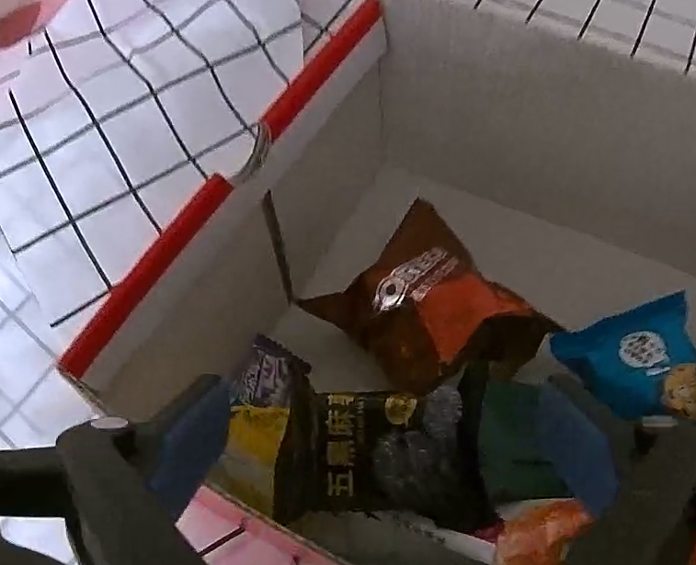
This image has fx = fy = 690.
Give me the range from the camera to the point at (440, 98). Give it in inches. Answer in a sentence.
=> The point at (440, 98) appears at a camera distance of 12.4 in.
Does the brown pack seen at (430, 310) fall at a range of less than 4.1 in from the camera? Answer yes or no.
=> No
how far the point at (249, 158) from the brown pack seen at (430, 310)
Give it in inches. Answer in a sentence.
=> The estimated distance from the brown pack seen at (430, 310) to the point at (249, 158) is 3.4 in.
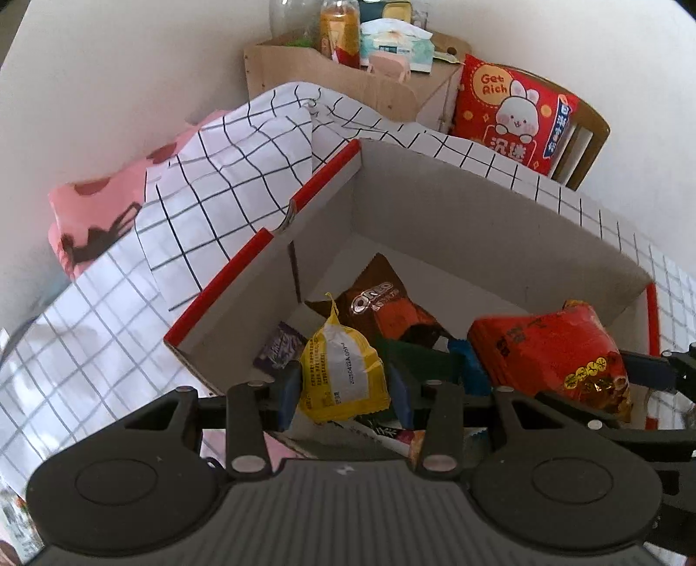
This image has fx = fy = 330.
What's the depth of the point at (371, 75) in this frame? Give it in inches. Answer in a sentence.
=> The estimated depth of the point at (371, 75) from the camera is 17.0 in.
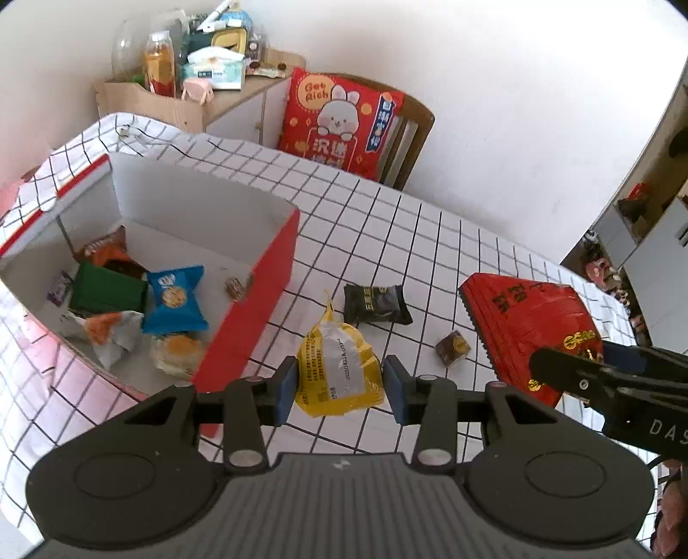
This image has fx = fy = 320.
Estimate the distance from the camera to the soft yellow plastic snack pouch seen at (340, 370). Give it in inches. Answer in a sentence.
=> The estimated depth of the soft yellow plastic snack pouch seen at (340, 370) from the camera is 5.2 in.
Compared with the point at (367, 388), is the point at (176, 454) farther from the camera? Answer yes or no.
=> No
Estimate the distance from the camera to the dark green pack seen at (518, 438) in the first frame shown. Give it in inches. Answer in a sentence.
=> In camera coordinates, the dark green pack seen at (518, 438) in the first frame shown has a depth of 9.2 in.
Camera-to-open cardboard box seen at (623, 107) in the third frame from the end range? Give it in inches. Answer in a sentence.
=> Looking through the camera, the open cardboard box seen at (623, 107) in the third frame from the end is about 10.6 in away.
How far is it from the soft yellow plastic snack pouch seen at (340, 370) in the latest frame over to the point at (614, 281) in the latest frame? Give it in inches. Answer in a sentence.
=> The Euclidean distance from the soft yellow plastic snack pouch seen at (340, 370) in the latest frame to the point at (614, 281) in the latest frame measures 107.8 in.
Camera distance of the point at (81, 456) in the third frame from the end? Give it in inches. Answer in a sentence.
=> Seen from the camera, the point at (81, 456) in the third frame from the end lies at a depth of 3.5 in.
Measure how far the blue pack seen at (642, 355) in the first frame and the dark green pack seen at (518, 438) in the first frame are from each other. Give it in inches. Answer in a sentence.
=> The straight-line distance between the blue pack seen at (642, 355) in the first frame and the dark green pack seen at (518, 438) in the first frame is 2.7 in.
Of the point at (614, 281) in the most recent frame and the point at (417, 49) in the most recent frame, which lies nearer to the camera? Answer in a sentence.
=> Comparing the point at (614, 281) in the most recent frame with the point at (417, 49) in the most recent frame, the nearer to the camera is the point at (417, 49) in the most recent frame.
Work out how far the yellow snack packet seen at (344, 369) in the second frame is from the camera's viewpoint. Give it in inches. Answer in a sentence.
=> The depth of the yellow snack packet seen at (344, 369) in the second frame is 5.4 in.
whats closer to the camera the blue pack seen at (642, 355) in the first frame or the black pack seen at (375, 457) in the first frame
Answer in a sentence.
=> Of the blue pack seen at (642, 355) in the first frame and the black pack seen at (375, 457) in the first frame, the shallower in depth is the black pack.
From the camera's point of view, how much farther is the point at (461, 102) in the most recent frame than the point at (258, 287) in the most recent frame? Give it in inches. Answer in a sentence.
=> Relative to the point at (258, 287) in the most recent frame, the point at (461, 102) in the most recent frame is further back by 24.7 in.
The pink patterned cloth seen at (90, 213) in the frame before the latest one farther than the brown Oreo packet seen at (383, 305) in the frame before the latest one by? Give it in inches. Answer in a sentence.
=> Depth-wise, the pink patterned cloth seen at (90, 213) in the frame before the latest one exceeds the brown Oreo packet seen at (383, 305) in the frame before the latest one by 3.6 in.
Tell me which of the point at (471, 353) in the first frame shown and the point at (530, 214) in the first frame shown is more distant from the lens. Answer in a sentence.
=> As for the point at (471, 353) in the first frame shown and the point at (530, 214) in the first frame shown, the farther away is the point at (530, 214) in the first frame shown.
